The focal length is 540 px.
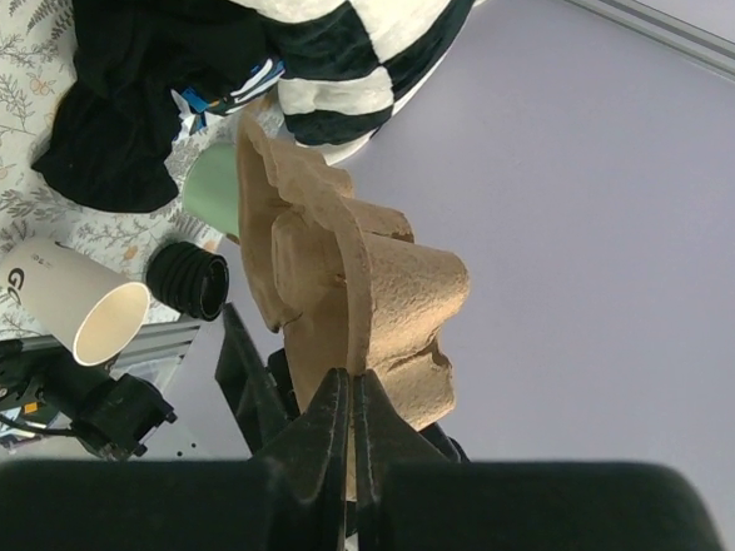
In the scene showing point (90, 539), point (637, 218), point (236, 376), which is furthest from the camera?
point (637, 218)

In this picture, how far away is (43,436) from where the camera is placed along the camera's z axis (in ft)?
2.16

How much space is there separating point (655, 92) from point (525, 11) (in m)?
0.23

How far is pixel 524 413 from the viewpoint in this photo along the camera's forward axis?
32.89 inches

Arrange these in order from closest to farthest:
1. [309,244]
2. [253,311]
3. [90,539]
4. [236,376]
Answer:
[90,539] < [309,244] < [236,376] < [253,311]

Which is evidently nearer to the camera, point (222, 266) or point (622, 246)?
point (222, 266)

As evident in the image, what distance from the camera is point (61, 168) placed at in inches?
18.16

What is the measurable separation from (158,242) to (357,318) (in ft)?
2.01

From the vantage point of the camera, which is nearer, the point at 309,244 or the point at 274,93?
the point at 309,244

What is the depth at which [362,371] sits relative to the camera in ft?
0.42

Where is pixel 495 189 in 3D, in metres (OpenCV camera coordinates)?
(0.198, -0.133, 0.843)

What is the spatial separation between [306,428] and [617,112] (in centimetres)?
85.8

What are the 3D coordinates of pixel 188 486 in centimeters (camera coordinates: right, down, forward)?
(-1.1, 1.3, 3.3)

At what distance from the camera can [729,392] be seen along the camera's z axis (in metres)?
0.78

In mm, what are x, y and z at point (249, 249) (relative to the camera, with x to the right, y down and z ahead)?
(-43, -9, 196)

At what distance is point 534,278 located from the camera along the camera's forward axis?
83.3 centimetres

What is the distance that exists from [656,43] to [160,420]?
0.85 metres

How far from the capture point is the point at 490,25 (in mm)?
841

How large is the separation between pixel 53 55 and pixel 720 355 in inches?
34.98

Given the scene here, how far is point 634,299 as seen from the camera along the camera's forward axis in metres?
0.80

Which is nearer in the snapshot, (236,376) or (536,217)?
(236,376)

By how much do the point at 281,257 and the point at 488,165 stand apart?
2.370ft

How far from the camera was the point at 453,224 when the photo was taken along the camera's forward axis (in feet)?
2.81
